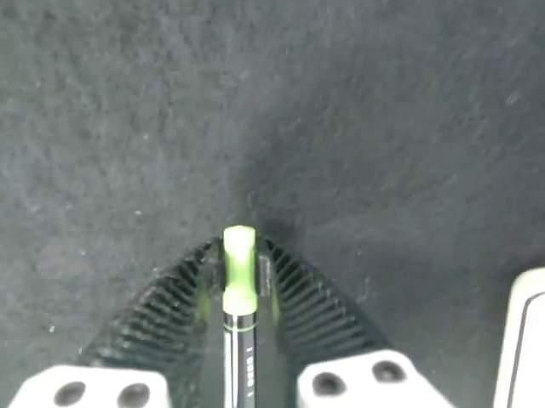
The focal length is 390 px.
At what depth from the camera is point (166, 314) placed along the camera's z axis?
9.4 cm

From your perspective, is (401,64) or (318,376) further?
(401,64)

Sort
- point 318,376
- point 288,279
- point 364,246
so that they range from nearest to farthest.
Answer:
point 318,376
point 288,279
point 364,246

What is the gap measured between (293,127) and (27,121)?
0.081m

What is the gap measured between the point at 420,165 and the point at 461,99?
0.073ft

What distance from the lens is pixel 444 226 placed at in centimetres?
13.1

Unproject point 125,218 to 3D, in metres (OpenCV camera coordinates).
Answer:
(-0.048, 0.007, 0.130)

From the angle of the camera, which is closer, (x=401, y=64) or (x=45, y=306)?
(x=401, y=64)

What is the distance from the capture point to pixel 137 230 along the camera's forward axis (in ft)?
0.433

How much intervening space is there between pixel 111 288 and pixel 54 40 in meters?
0.084

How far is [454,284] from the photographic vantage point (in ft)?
0.461

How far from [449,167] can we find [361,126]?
32 millimetres

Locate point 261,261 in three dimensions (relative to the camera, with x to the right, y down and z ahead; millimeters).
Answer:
(-2, 19, 116)

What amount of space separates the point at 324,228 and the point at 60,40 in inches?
3.83

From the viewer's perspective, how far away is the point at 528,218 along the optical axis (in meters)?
0.130

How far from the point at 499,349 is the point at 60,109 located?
7.06 inches

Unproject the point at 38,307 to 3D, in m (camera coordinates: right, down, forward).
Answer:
(-0.085, 0.040, 0.144)

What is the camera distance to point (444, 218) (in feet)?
0.427

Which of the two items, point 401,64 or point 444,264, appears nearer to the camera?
point 401,64

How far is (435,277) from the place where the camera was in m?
0.139

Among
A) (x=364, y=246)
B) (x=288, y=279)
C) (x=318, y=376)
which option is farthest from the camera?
(x=364, y=246)

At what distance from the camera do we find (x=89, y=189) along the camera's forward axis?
126 millimetres

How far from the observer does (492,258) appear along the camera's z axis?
136 mm
